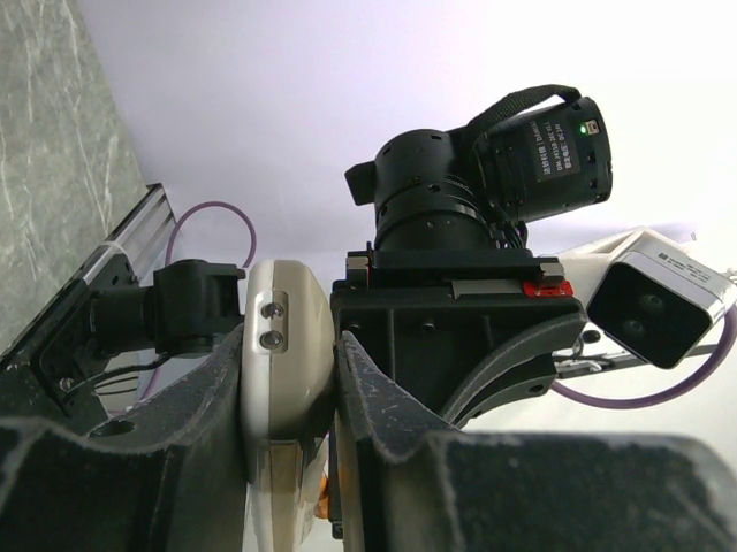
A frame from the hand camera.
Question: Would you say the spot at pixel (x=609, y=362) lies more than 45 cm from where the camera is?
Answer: Yes.

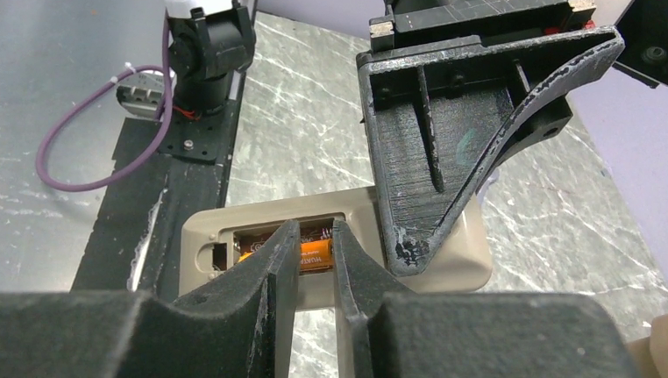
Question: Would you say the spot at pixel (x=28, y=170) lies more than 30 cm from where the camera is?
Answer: Yes.

